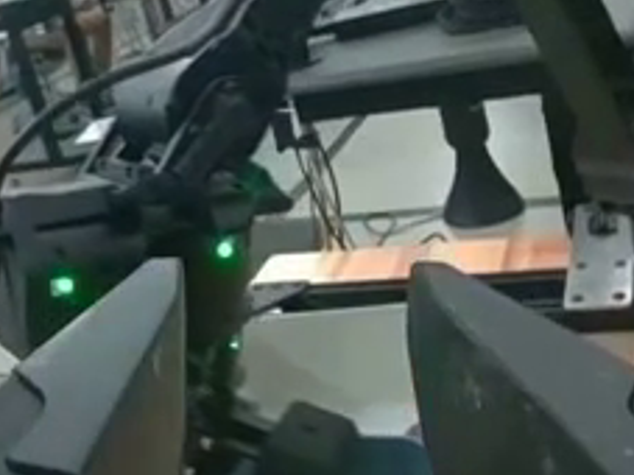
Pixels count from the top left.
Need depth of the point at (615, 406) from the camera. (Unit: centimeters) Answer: ~7 cm
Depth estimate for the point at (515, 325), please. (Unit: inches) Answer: ~4 in
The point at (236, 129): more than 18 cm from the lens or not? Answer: yes
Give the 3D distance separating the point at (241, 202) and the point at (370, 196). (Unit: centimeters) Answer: ~301 cm
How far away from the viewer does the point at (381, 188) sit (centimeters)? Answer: ~347 cm
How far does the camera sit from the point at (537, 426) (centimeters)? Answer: ~8 cm
